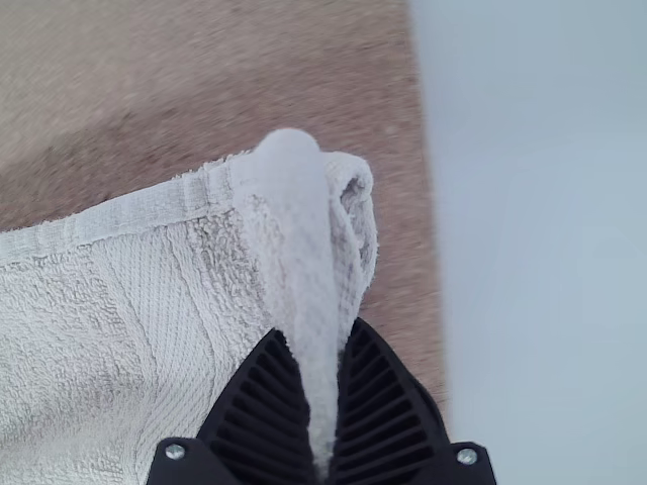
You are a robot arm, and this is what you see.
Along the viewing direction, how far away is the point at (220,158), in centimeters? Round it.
15 centimeters
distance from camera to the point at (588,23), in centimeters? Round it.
14 centimeters
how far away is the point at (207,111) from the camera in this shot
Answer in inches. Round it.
6 inches
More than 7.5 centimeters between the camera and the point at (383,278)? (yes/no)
Yes
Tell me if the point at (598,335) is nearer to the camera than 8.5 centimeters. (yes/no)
No
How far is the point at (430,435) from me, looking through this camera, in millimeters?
96 millimeters
